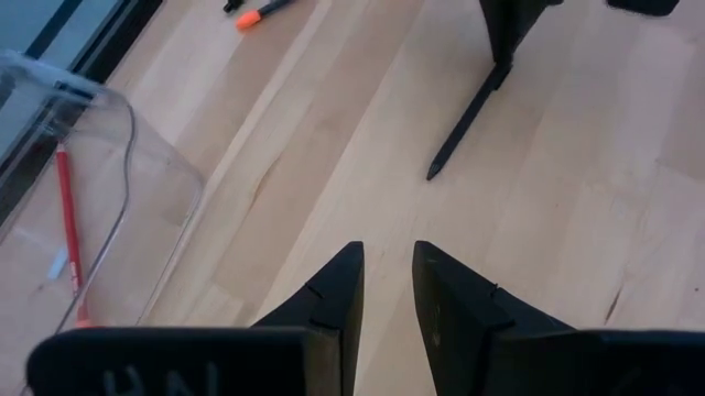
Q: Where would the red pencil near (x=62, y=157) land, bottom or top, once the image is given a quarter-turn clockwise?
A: Top
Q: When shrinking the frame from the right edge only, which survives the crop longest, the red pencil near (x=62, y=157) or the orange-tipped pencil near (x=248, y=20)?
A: The red pencil
